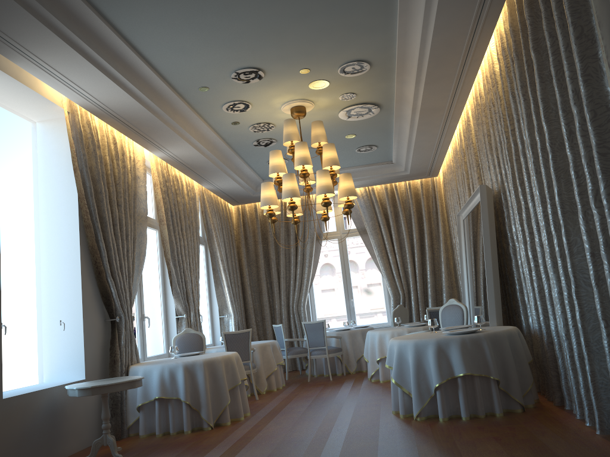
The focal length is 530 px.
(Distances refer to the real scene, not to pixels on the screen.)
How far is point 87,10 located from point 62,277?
318 centimetres

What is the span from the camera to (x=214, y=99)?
738 cm

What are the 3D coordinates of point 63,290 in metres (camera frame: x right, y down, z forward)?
(-2.94, 0.76, 6.44)

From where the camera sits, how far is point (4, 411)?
489 cm

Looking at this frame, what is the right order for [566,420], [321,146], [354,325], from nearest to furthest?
[566,420], [321,146], [354,325]

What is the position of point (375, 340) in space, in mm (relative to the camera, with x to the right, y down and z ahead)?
(1194, 1899, 8934)

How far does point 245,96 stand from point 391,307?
6.43 metres

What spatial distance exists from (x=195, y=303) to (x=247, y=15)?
5.47 m

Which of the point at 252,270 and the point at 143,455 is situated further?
the point at 252,270

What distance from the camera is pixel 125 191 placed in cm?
756

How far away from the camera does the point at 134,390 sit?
6565 mm

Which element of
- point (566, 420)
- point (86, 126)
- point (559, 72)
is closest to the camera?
point (559, 72)

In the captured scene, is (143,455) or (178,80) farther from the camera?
(178,80)

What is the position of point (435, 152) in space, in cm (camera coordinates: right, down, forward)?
(255, -148, 1029)

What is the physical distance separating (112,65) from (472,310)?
6.21 m

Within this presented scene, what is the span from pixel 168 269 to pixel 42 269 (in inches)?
103

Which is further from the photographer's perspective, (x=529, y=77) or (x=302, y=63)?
(x=302, y=63)

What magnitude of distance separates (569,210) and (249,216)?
365 inches

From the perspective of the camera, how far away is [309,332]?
9965mm

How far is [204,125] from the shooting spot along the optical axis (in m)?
8.13

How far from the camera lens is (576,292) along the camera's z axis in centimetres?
446

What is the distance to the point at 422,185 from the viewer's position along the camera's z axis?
40.6ft

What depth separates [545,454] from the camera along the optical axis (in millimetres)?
3952
